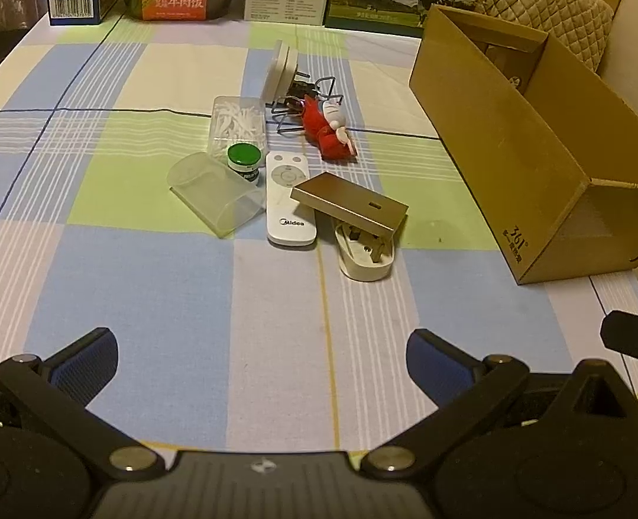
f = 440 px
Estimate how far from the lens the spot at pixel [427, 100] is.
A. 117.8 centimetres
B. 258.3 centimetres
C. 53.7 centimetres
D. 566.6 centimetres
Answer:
C.
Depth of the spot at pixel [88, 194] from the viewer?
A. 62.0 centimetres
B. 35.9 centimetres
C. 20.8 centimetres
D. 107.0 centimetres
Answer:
B.
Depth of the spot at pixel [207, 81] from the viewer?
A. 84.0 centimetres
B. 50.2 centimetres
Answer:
B.
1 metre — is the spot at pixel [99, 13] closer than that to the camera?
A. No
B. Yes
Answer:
B.
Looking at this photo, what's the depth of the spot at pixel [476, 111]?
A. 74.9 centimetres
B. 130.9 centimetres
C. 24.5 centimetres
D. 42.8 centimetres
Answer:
D.
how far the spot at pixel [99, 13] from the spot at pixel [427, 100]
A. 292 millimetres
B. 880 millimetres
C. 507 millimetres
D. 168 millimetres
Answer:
C.
